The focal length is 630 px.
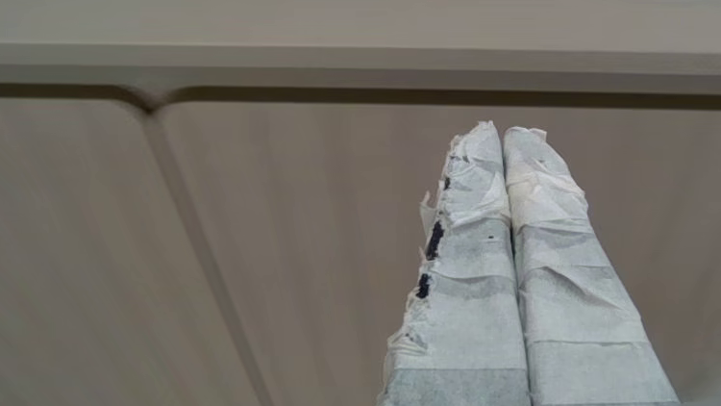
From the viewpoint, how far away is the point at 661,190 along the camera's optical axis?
1.307ft

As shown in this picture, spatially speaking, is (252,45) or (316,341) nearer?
(252,45)

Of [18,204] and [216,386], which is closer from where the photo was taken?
[18,204]

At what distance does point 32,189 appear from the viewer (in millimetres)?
480

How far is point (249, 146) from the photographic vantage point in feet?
1.382

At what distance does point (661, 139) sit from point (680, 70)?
49 mm

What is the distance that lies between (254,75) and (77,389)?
458mm

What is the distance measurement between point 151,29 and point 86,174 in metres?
0.124

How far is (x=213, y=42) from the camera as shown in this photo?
0.377 metres

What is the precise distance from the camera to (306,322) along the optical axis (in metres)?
0.555

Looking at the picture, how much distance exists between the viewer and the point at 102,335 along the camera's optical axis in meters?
0.611

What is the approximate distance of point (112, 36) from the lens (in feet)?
1.287

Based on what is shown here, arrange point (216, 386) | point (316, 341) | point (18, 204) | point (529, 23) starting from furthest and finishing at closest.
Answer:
point (216, 386), point (316, 341), point (18, 204), point (529, 23)

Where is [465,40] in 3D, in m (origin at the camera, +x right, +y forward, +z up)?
(0.061, 0.355, 0.094)

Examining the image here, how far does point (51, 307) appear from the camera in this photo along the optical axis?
0.587 m

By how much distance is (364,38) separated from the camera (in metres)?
0.366

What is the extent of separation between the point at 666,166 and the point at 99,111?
0.364 meters

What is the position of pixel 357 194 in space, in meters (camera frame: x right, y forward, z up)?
(-0.001, 0.437, 0.006)

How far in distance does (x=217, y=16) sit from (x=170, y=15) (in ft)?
0.099

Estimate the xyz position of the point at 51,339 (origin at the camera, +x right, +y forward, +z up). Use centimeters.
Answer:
(-28.1, 62.7, -12.5)

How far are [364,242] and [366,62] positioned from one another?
15.3 centimetres

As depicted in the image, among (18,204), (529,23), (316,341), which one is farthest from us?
(316,341)

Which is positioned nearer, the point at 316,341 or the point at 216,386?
the point at 316,341
